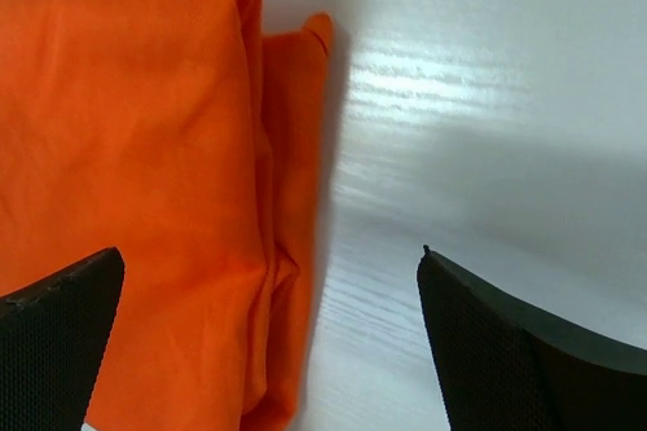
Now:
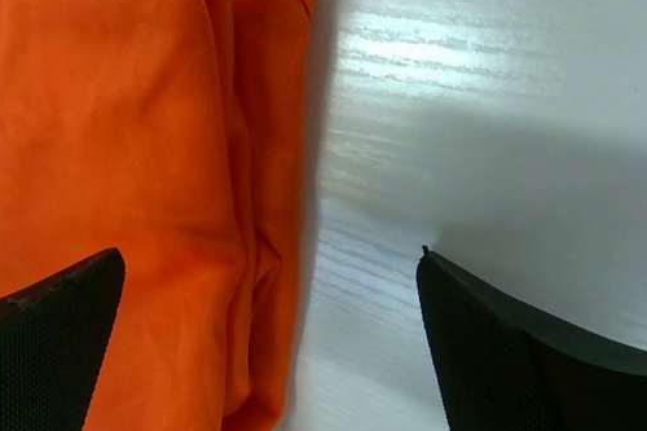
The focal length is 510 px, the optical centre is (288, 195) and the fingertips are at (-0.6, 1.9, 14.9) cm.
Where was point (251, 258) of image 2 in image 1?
[271, 265]
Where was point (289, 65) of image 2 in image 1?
[308, 96]
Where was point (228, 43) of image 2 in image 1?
[259, 76]
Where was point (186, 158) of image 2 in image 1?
[220, 174]
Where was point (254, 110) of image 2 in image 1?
[277, 135]
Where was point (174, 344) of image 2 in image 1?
[197, 346]
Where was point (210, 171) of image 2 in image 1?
[240, 185]
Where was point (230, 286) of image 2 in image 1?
[252, 291]
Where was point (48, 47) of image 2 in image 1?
[95, 78]
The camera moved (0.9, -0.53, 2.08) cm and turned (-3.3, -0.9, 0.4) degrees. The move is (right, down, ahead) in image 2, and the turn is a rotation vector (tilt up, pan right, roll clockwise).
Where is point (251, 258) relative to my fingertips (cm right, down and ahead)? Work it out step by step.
Match in image 1: (271, 265)
Lens distortion: small
Without the rotation = (271, 265) rotated by (3.3, 0.9, -0.4) degrees = (279, 235)
Shift in x = 279 - 251 = 28 px
Pixels from centre = 279 - 288 = -9 px
Depth = (focal length · move right - pixels from centre · move ahead) / shift = (510 · 0.9 - (-9) · 2.08) / 28 = (459 - (-18.72)) / 28 = 477.72 / 28 = 17.1 cm
Right of the camera = (x - centre x) · depth / focal length = (251 - 288) · 17.1 / 510 = -1.2 cm
Down from the camera = (y - centre y) · depth / focal length = (258 - 195) · 17.1 / 510 = 2.1 cm
From the fingertips = (right, down, depth) - fingertips = (-1.2, 2.1, 17.1) - (-0.6, 1.9, 14.9) = (-0.6, 0.2, 2.2) cm
Would the fingertips close on that exact spot? maybe
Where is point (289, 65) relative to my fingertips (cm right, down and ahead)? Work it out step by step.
Match in image 1: (308, 96)
Lens distortion: small
Without the rotation = (308, 96) rotated by (3.3, 0.9, -0.4) degrees = (316, 65)
Shift in x = 316 - 289 = 27 px
Pixels from centre = 316 - 288 = 28 px
Depth = (focal length · move right - pixels from centre · move ahead) / shift = (510 · 0.9 - 28 · 2.08) / 27 = (459 - 58.24) / 27 = 400.76 / 27 = 14.8 cm
Right of the camera = (x - centre x) · depth / focal length = (289 - 288) · 14.8 / 510 = 0.0 cm
Down from the camera = (y - centre y) · depth / focal length = (65 - 195) · 14.8 / 510 = -3.8 cm
From the fingertips = (right, down, depth) - fingertips = (0.0, -3.8, 14.8) - (-0.6, 1.9, 14.9) = (0.6, -5.7, -0.1) cm
Would the fingertips close on that exact spot? no
